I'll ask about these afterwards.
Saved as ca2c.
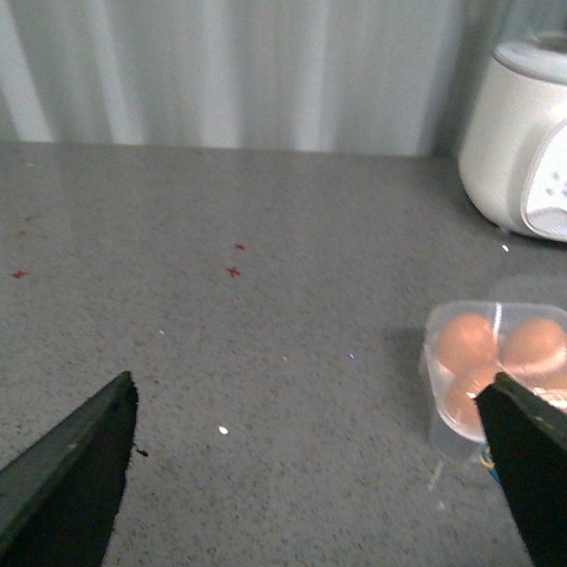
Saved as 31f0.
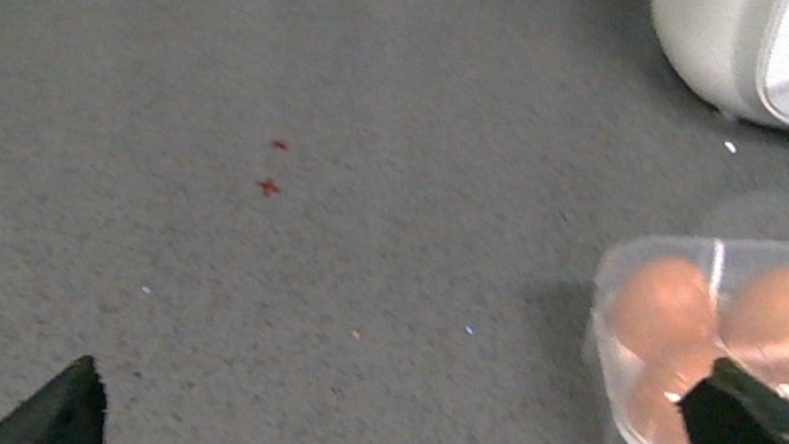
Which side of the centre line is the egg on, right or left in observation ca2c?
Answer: Right
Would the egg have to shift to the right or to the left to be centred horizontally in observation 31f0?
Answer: Left
